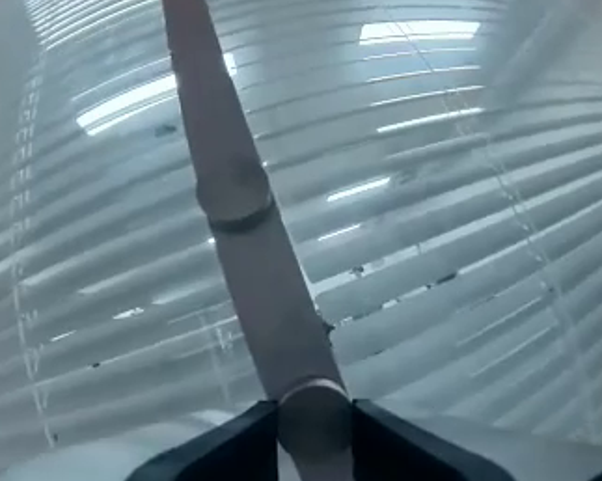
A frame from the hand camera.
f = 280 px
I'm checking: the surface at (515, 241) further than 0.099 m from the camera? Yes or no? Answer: Yes
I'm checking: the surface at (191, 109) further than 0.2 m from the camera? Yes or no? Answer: No
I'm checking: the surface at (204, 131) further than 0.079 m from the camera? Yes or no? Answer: Yes
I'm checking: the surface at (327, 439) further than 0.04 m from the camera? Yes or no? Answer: Yes
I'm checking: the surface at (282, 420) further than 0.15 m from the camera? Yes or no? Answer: No
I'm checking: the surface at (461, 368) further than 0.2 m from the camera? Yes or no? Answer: No
